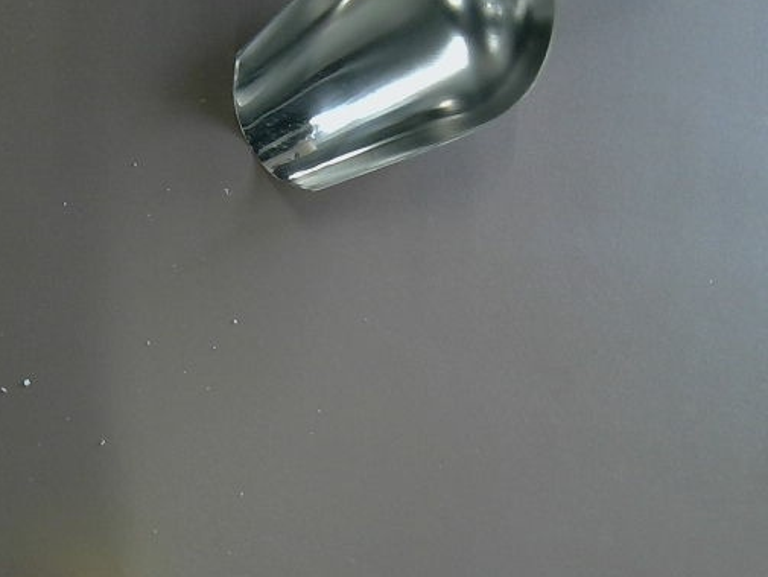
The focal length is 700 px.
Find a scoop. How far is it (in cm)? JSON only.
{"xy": [391, 63], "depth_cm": 31.9}
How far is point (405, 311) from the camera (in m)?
0.36
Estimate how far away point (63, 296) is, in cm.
33.5
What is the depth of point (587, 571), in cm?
38.3
